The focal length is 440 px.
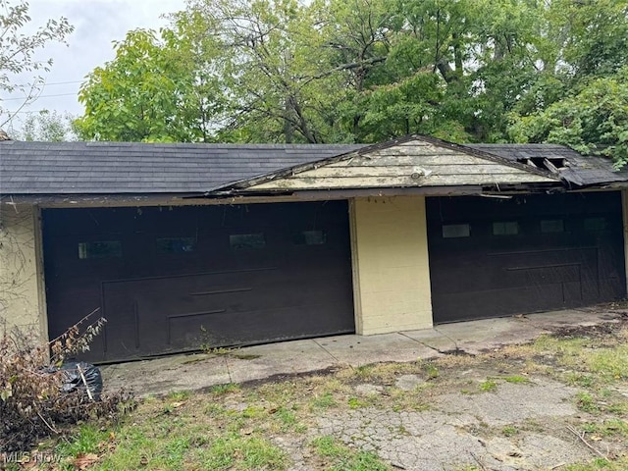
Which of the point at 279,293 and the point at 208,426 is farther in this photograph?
the point at 279,293

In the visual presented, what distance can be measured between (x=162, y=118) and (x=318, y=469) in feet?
46.7

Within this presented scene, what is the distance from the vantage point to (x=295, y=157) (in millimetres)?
6910

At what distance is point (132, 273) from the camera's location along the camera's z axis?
616 cm

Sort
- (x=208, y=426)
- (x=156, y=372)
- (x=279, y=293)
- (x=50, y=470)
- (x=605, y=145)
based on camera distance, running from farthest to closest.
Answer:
(x=605, y=145) → (x=279, y=293) → (x=156, y=372) → (x=208, y=426) → (x=50, y=470)

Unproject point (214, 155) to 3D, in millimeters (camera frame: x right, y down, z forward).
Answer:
(-1483, -1191, 6539)

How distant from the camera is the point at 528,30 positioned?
15.2m

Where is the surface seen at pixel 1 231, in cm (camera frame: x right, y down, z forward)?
(-385, -5, 541)

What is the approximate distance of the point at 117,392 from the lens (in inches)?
176

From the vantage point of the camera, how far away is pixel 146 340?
618 centimetres

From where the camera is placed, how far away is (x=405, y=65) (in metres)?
16.1

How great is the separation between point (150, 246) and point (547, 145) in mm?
7568

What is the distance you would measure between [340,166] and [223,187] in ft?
5.16

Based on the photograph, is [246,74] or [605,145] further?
[246,74]

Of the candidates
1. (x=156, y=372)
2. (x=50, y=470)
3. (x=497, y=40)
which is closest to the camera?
(x=50, y=470)

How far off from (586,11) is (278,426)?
15062 millimetres

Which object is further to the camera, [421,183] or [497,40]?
[497,40]

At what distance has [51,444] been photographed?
3.53 metres

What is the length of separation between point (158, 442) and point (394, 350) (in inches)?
135

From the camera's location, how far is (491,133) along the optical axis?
1582 cm

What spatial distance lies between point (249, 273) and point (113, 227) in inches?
79.4

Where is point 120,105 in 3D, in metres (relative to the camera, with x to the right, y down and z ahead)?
(-6.34, -4.25, 14.37)

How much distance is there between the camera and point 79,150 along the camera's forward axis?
601 cm
